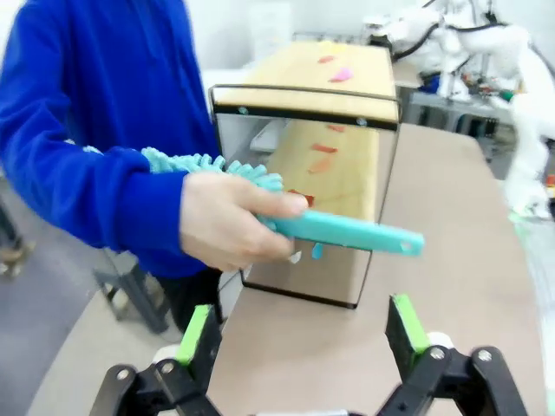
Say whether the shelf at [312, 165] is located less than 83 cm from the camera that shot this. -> Yes.
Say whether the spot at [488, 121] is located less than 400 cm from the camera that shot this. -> Yes.
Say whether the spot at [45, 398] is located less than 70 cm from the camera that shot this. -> No.
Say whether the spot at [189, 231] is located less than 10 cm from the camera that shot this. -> No.
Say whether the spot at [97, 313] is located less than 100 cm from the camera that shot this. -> No.
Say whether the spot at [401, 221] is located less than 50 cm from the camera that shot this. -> No.
